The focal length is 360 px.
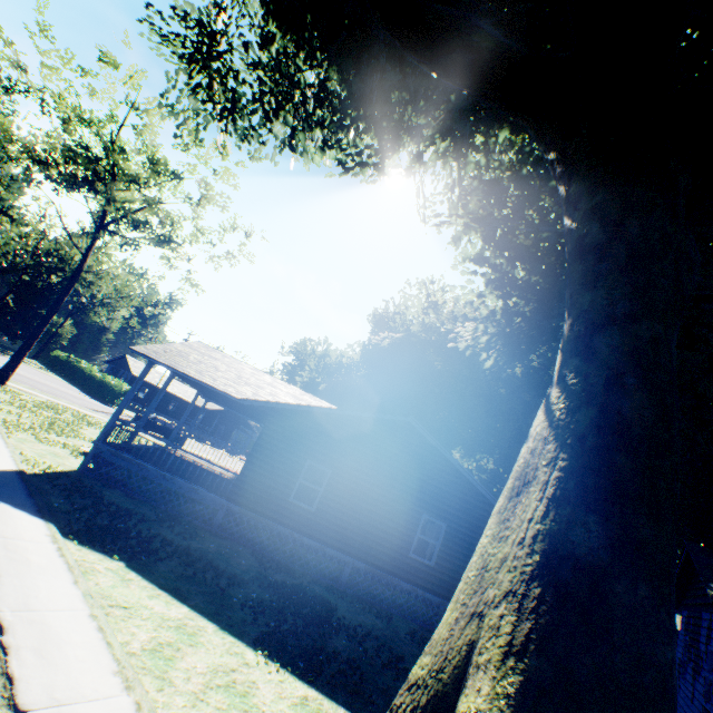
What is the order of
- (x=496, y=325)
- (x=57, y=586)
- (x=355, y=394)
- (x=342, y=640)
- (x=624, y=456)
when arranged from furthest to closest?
(x=355, y=394) > (x=496, y=325) > (x=342, y=640) > (x=57, y=586) > (x=624, y=456)

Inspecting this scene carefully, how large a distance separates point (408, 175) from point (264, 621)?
61.2 ft

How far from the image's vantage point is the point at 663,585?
4.75 meters

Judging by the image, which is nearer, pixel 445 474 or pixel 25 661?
pixel 25 661

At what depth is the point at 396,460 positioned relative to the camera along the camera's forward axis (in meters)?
14.3

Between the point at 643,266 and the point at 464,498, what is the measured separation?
10.8 metres

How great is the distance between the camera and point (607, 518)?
4.89m

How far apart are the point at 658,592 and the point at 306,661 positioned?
20.6 ft

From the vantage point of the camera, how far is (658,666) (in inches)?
174

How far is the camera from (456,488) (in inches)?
570

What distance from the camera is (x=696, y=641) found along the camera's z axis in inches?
497

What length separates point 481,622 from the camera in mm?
5094

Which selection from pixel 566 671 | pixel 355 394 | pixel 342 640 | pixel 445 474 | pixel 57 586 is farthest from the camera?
pixel 355 394

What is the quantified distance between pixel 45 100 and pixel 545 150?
84.7 ft

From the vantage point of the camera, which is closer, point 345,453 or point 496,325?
point 345,453

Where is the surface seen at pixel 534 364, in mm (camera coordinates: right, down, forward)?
(10857, 510, 21781)

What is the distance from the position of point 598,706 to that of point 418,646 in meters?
8.27

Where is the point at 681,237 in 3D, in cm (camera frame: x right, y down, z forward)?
(652, -238, 716)

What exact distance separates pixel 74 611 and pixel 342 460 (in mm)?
9368

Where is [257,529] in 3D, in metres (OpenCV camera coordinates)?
(-4.39, 7.71, 15.87)

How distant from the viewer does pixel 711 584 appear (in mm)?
9742

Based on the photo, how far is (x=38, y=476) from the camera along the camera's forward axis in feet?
33.5

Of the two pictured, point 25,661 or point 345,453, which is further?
point 345,453
